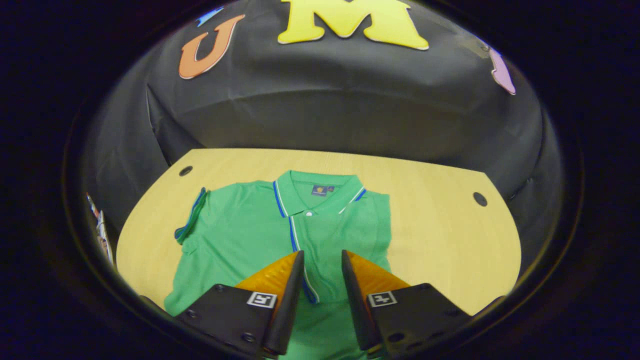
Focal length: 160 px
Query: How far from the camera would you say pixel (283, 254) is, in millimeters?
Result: 201 millimeters, roughly.
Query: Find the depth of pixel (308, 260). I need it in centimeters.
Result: 18.9 centimeters from the camera.
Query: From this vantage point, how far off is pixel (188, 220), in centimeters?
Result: Estimated at 22.4 centimeters.
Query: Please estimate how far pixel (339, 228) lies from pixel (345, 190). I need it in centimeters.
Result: About 9.3 centimeters, straight-line.
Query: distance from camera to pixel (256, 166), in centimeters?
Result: The depth is 38.2 centimeters.
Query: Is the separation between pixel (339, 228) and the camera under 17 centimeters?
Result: no
